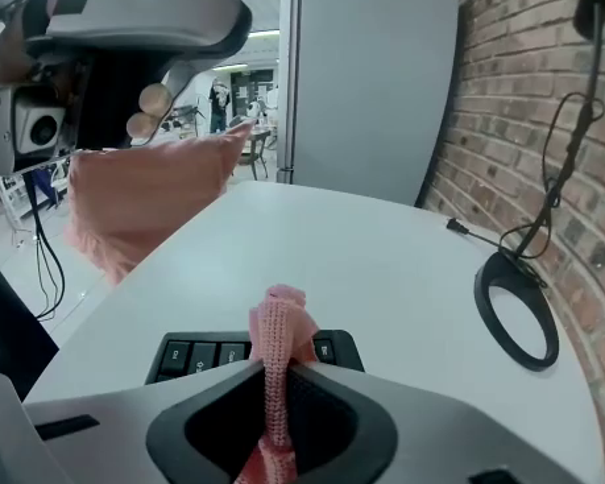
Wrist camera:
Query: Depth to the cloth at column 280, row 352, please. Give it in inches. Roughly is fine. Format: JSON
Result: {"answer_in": 4}
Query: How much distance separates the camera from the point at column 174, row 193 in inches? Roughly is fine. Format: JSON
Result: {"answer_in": 16}
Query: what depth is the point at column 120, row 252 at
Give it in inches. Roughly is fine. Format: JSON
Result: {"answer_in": 15}
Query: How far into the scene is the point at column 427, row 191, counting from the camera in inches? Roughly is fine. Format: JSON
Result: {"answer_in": 30}
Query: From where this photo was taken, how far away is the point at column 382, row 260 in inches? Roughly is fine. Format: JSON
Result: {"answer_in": 9}
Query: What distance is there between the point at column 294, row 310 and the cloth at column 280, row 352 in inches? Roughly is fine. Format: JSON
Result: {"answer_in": 1}
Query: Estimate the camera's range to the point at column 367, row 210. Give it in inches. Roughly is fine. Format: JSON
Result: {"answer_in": 14}
